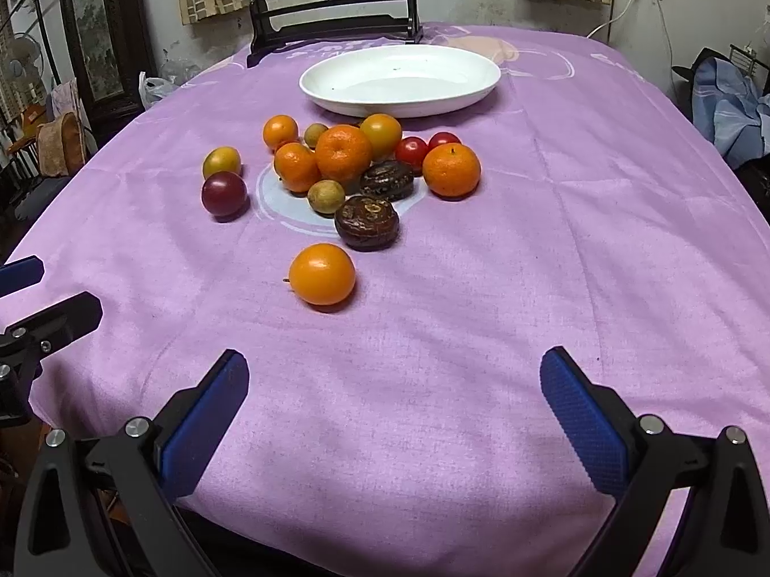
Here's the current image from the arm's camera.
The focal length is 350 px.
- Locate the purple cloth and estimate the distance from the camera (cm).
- <572, 250>, 21.4 cm
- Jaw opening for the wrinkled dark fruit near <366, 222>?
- The wrinkled dark fruit near <366, 222> has a width of 4.3 cm.
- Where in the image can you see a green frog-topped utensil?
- I can't spot any green frog-topped utensil.
